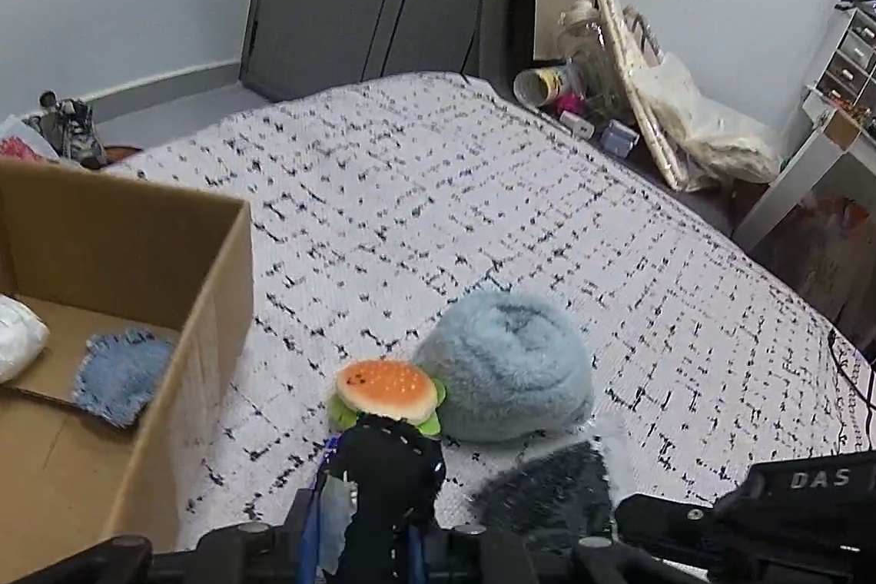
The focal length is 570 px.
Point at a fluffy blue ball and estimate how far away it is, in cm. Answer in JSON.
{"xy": [512, 363], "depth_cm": 26.7}
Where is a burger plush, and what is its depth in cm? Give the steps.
Pixel: (396, 390)
Opposite edges: (333, 393), (443, 400)
Span in the image = √((443 - 333)² + (400 - 393)²) = 110 px
Physical span ≈ 5.3 cm
Depth = focal length × physical span / span in the image = 570 × 5.3 / 110 = 27.5 cm
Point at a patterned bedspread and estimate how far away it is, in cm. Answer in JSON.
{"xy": [396, 196], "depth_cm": 44.6}
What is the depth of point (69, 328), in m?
0.29
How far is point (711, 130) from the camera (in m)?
0.70
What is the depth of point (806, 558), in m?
0.12
